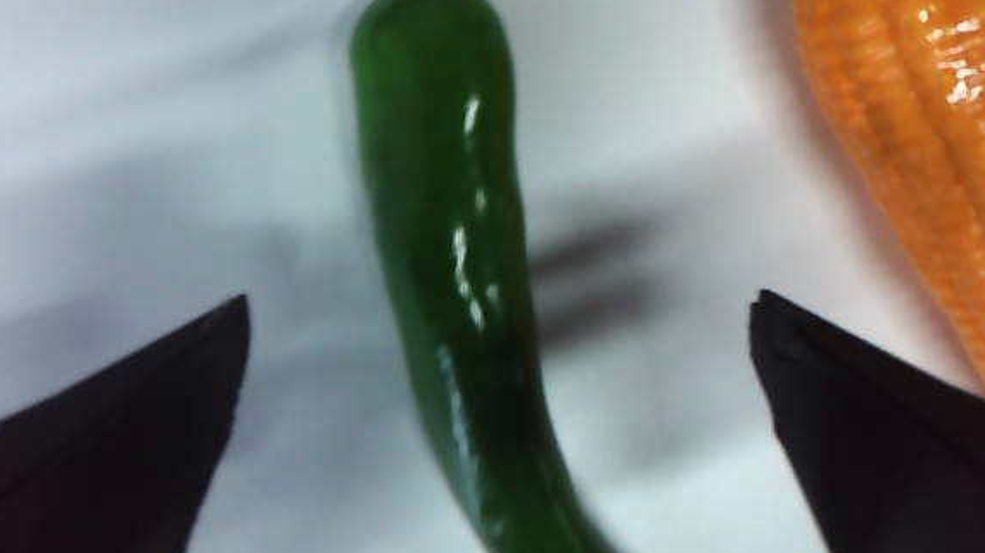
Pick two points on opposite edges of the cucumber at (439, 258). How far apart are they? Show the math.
Actual size ≈ 2.8 cm
Edge pixels: (383, 271), (524, 239)
Apparent size = √((524 − 383)² + (271 − 239)²) = 145 px
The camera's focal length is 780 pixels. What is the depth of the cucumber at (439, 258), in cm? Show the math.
Depth = focal length × actual size / apparent size = 780 × 2.8 / 145 = 15.1 cm
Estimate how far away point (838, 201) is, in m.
0.185
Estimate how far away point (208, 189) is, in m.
0.172
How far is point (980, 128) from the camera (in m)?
0.142
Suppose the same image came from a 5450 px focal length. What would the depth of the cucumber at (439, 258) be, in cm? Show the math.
Depth = focal length × actual size / apparent size = 5450 × 2.8 / 145 = 105.2 cm
